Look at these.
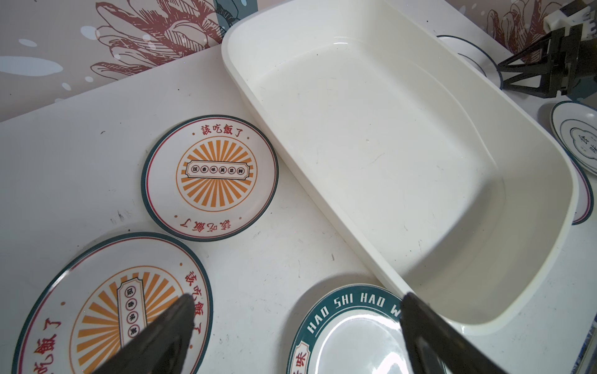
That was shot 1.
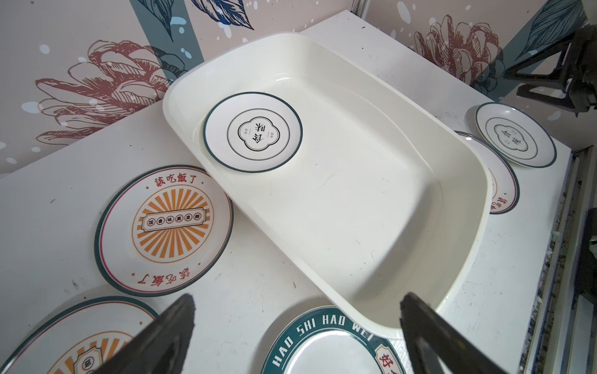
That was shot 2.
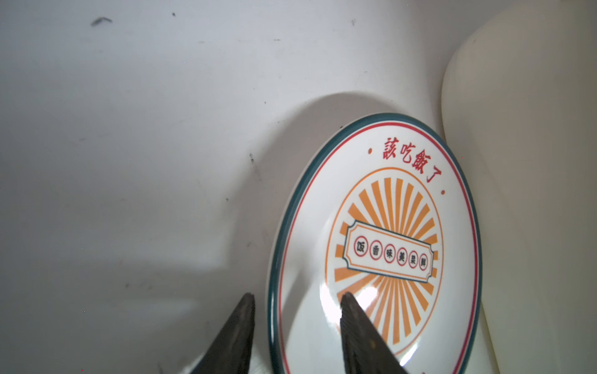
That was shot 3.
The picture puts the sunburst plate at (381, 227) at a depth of 134 mm.
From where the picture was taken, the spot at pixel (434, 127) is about 176 mm away.
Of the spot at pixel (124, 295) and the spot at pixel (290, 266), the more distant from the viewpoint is the spot at pixel (290, 266).
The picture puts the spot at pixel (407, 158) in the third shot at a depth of 141 mm.
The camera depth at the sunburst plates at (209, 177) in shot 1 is 301 mm.
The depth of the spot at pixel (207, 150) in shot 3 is 91 mm.
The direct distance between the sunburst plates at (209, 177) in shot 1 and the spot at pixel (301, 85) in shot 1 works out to 220 mm.
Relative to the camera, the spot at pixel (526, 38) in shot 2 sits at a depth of 495 mm.
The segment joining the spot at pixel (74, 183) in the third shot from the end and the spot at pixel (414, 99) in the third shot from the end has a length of 555 mm.
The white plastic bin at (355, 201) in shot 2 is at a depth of 365 mm.
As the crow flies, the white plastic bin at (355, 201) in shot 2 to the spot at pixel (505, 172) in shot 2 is 343 mm.
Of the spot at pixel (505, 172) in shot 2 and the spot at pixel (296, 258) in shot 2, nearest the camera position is the spot at pixel (296, 258) in shot 2.
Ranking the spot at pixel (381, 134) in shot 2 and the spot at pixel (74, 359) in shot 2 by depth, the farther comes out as the spot at pixel (381, 134) in shot 2.
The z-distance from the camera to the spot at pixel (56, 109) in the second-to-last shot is 329 mm.
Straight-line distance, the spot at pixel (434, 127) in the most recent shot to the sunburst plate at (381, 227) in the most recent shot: 102 mm.
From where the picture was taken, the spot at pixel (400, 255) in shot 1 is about 293 mm away.
